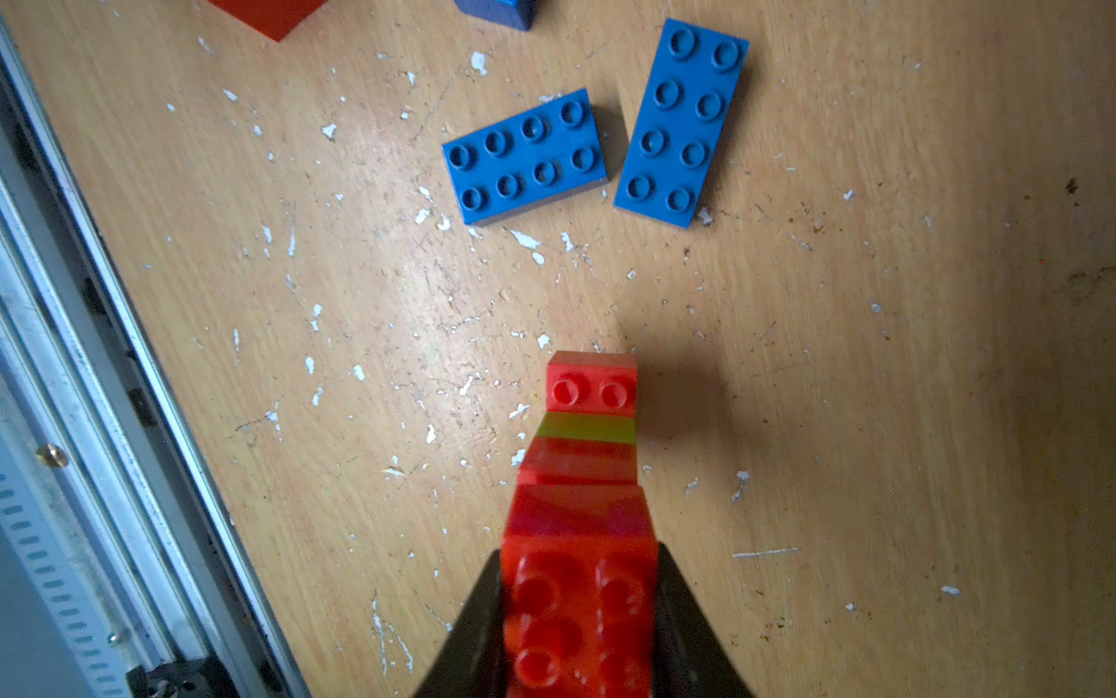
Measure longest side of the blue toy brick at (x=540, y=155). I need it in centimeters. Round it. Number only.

6

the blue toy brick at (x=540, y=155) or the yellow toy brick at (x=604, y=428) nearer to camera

yellow toy brick

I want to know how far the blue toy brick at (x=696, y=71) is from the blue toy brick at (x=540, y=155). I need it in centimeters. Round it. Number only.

6

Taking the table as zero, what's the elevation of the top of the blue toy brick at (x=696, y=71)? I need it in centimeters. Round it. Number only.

2

